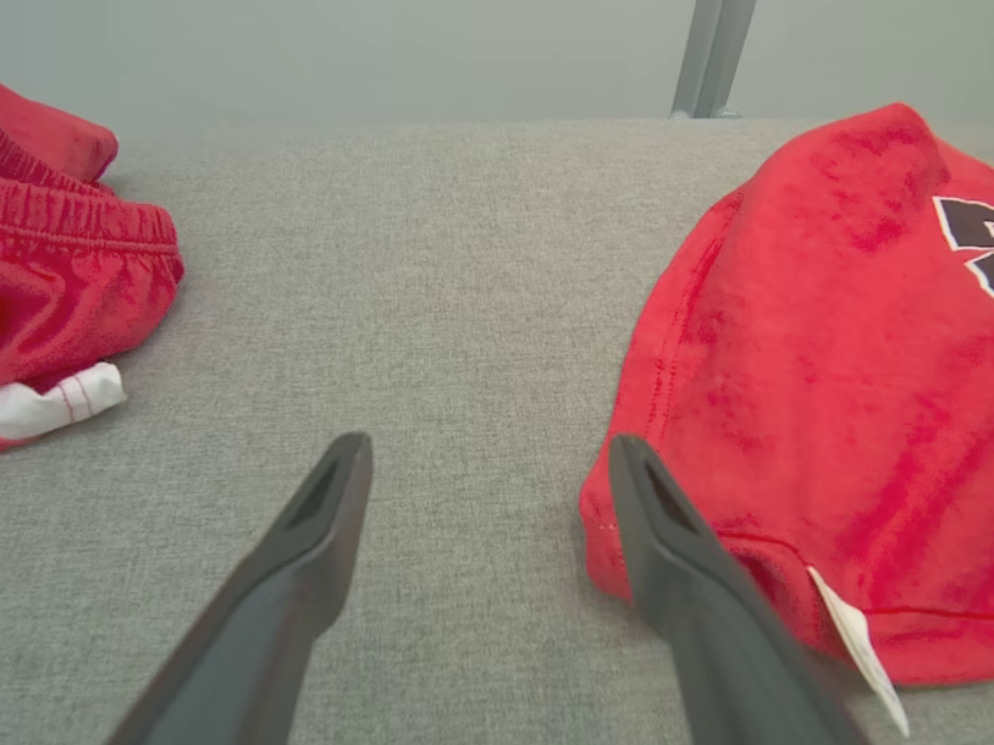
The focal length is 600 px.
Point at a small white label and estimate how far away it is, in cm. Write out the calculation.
Pixel: (848, 618)
Edges: (837, 594), (907, 736)
Size in the image = √((907 − 837)² + (736 − 594)²) = 158 px
Real size ≈ 3.7 cm
Distance from the camera = focal length × real size / size in the image = 600 × 3.7 / 158 = 14.1 cm
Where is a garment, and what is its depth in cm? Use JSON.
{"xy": [940, 362], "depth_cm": 19.0}
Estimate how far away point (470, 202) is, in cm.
27.6
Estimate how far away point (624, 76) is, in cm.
64.0
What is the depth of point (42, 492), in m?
0.176
